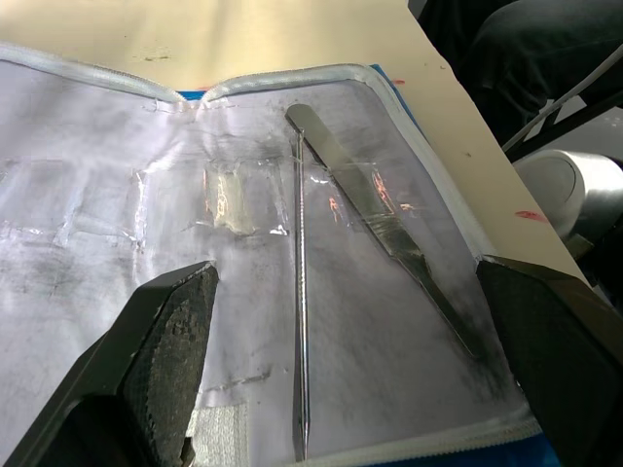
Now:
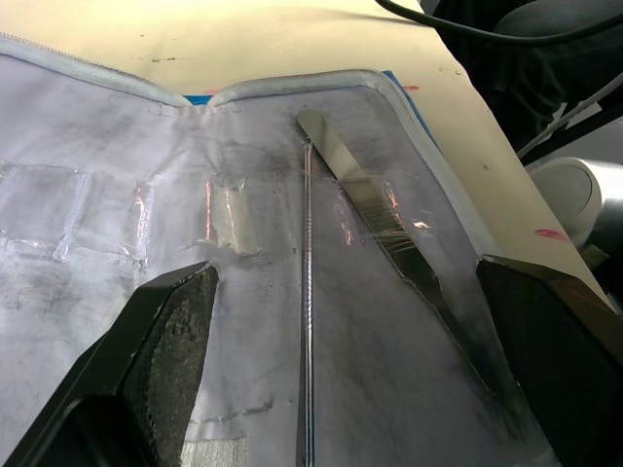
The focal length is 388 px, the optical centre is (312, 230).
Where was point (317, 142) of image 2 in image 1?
[308, 134]
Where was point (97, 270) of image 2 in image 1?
[99, 254]
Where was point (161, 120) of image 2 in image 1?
[156, 115]
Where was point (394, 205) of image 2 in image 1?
[382, 190]
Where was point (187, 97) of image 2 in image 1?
[180, 93]
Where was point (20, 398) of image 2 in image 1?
[31, 371]
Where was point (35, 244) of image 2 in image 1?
[36, 231]
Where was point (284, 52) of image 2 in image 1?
[274, 49]
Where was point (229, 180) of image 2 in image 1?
[223, 166]
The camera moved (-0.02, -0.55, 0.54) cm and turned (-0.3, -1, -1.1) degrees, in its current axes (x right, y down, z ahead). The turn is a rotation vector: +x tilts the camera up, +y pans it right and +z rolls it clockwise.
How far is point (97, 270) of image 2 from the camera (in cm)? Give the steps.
Same point in image 1: (99, 254)
Lens distortion: small
Corrected for the turn = (99, 254) rotated by (0.3, 1, 1.1) degrees = (107, 248)
Disparity in y = 248 - 270 = -22 px
Pixels from centre = 248 - 230 = 18 px
Depth = (focal length * move down - pixels from centre * move ahead) / disparity = (388 * (-0.55) - 18 * 0.54) / (-22) = (-213.4 - 9.72) / (-22) = -223.12 / (-22) = 10.1 cm
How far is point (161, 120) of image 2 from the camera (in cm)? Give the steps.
Same point in image 1: (156, 115)
Lens distortion: small
Corrected for the turn = (156, 115) rotated by (0.3, 1, 1.1) degrees = (166, 111)
Disparity in y = 111 - 120 = -9 px, too small to triangulate
Depth by eye: about 14.5 cm
